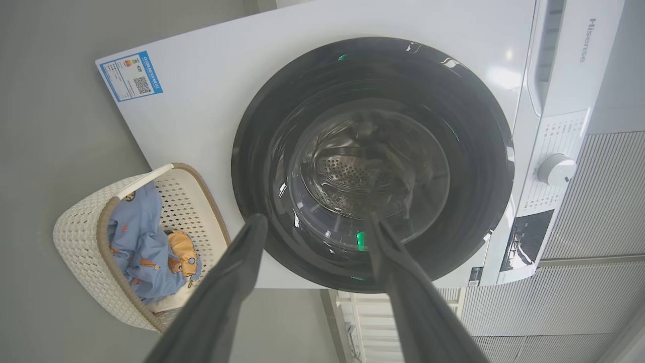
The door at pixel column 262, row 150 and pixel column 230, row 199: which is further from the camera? Pixel column 230, row 199
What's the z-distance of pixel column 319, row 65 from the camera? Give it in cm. 35.0 cm
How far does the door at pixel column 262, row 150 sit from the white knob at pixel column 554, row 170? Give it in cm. 48.2 cm
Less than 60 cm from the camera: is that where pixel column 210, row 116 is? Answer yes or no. Yes
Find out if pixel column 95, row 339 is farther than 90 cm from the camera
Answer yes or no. No
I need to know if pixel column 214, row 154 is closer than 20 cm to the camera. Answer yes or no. No
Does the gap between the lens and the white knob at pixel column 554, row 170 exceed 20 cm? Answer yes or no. Yes
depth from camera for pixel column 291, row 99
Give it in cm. 37.4 cm
